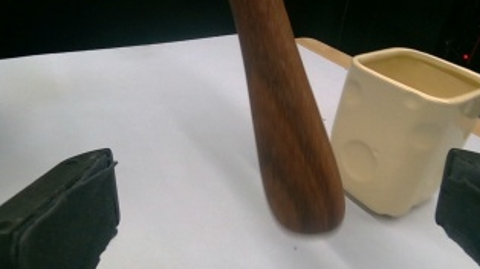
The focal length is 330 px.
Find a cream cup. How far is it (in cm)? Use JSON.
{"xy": [407, 130], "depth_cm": 21.7}
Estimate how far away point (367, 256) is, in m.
0.235
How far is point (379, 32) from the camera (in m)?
1.611
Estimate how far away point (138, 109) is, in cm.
36.9
